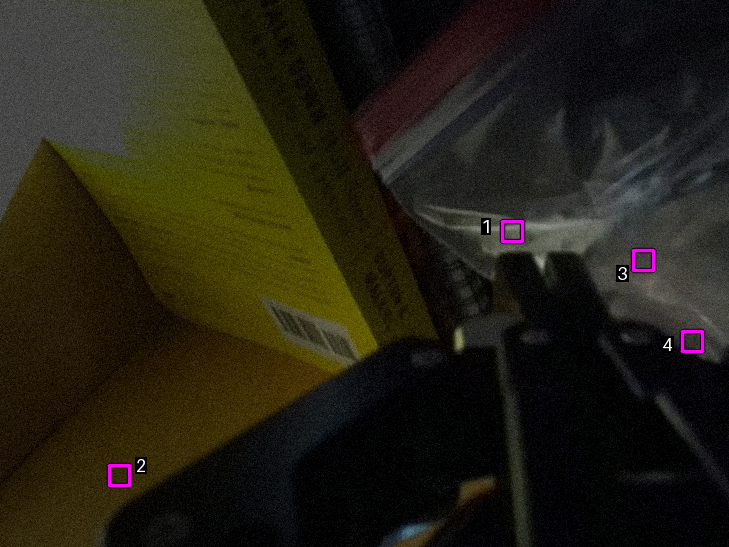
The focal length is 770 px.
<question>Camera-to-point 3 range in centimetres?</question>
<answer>18.9 centimetres</answer>
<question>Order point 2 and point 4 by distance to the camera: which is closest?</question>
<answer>point 4</answer>
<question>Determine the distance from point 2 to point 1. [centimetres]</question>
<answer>21.1 centimetres</answer>
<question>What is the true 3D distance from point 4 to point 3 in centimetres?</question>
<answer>2.5 centimetres</answer>
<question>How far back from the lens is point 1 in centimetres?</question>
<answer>21.2 centimetres</answer>
